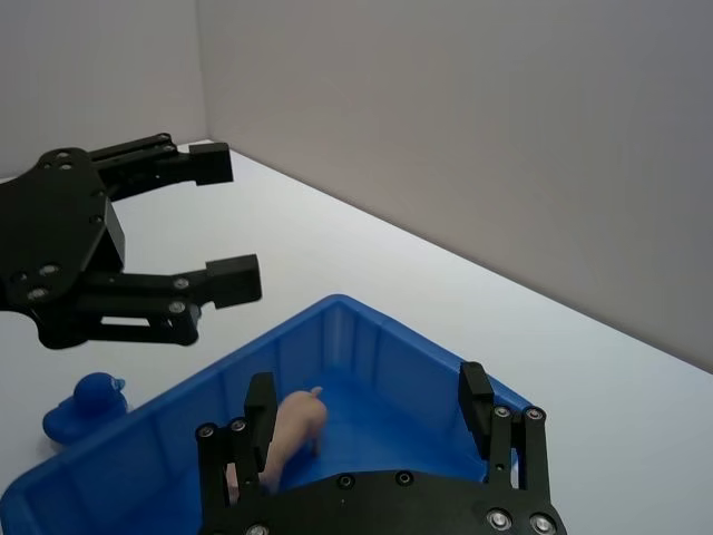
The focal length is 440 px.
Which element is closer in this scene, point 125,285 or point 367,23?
point 125,285

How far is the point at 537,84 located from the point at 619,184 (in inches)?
4.94

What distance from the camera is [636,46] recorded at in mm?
365

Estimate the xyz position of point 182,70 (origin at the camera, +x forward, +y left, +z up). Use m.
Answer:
(0.787, 0.311, 0.357)

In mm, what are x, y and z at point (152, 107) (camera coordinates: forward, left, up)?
(781, 363, 288)

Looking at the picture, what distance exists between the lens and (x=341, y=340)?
37.0 centimetres

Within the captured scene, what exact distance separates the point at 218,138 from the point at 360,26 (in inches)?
16.87

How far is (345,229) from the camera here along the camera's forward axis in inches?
23.83

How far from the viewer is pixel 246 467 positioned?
134 millimetres

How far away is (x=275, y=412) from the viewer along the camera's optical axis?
163 mm

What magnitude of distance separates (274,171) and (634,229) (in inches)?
21.73

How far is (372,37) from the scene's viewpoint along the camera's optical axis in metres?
0.538

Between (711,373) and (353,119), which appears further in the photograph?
(353,119)

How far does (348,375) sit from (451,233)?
269mm

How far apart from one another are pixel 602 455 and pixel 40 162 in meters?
0.401

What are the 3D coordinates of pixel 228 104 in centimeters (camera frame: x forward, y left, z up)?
(80.2, 23.0, 30.1)

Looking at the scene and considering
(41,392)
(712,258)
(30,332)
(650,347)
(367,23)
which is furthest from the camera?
(367,23)

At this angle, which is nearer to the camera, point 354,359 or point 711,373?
point 354,359

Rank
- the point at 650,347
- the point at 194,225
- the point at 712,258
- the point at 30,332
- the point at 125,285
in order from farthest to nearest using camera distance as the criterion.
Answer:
the point at 194,225 → the point at 650,347 → the point at 30,332 → the point at 712,258 → the point at 125,285

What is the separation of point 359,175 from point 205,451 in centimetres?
54.2

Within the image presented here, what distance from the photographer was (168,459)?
0.275m

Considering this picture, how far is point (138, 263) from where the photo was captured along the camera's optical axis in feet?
1.702

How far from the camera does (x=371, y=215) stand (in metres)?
0.646
